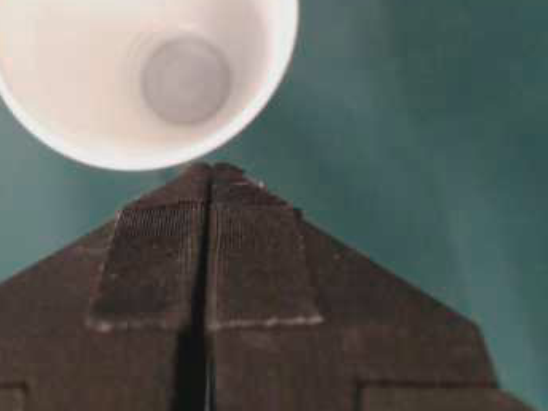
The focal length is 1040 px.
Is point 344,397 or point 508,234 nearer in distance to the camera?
point 344,397

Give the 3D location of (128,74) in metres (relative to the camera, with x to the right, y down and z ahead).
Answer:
(-0.045, -0.041, 0.320)

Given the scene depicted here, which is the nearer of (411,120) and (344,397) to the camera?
(344,397)

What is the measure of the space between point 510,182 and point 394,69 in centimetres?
5.0

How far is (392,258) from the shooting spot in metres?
0.32

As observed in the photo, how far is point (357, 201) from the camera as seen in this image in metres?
0.32

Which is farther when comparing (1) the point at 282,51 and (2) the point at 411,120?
(2) the point at 411,120

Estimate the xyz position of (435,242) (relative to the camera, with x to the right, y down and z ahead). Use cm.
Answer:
(4.9, 1.1, 31.5)

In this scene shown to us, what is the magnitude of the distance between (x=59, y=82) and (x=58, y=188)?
51mm

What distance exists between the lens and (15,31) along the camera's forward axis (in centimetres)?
26.8

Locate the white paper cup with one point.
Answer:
(142, 15)

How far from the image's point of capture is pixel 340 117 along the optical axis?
32.2 cm

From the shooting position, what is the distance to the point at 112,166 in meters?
0.25

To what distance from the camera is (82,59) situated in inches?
11.76

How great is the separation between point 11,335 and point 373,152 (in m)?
0.23

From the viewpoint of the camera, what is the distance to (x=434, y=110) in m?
0.32

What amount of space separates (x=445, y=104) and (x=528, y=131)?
26 mm

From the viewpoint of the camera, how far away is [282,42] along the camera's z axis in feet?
0.82
